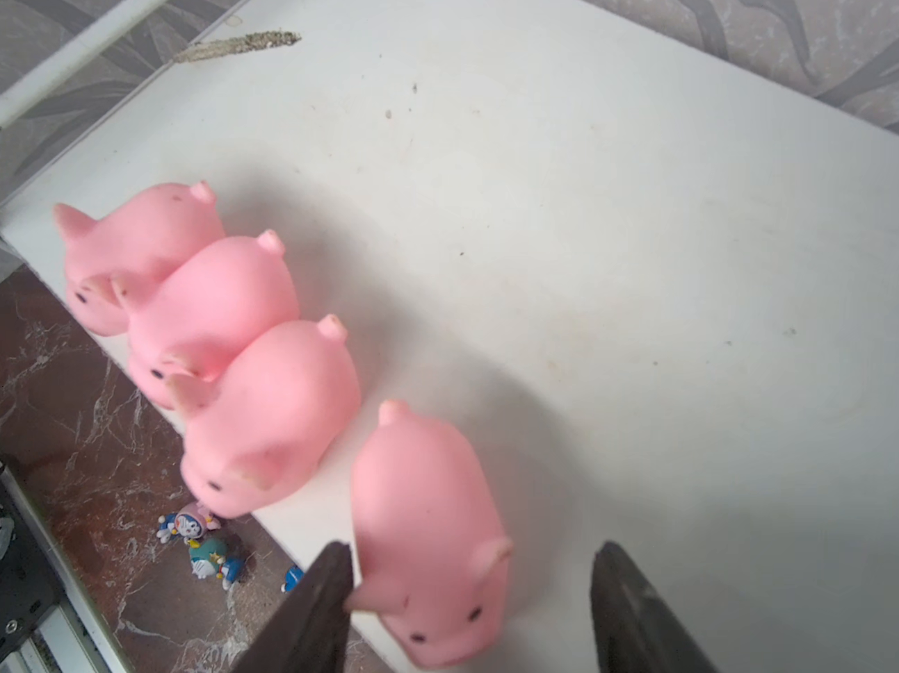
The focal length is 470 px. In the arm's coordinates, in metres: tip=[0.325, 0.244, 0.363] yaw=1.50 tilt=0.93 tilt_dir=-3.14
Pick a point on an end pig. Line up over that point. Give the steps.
End pig: at (430, 524)
Spot straight below the gripper: (460, 562)
Gap right in the image ≈ -0.005 m
Gap up in the image ≈ 0.007 m
Image right, in the arm's axes = (cos(yaw), sin(yaw)) = (cos(1.50), sin(1.50)) = (0.071, 0.997)
Image up, in the arm's axes = (-sin(yaw), cos(yaw)) = (-0.997, 0.071)
Move = gap right × image right + gap up × image up = -0.005 × (0.071, 0.997) + 0.007 × (-0.997, 0.071) = (-0.007, -0.004) m
Target = tip + move = (0.325, 0.244) + (-0.007, -0.004) = (0.318, 0.240) m
Distance to move = √((-0.007)² + (-0.004)²) = 0.008 m
Lined up already (within 0.02 m)? 0.008 < 0.02, so yes
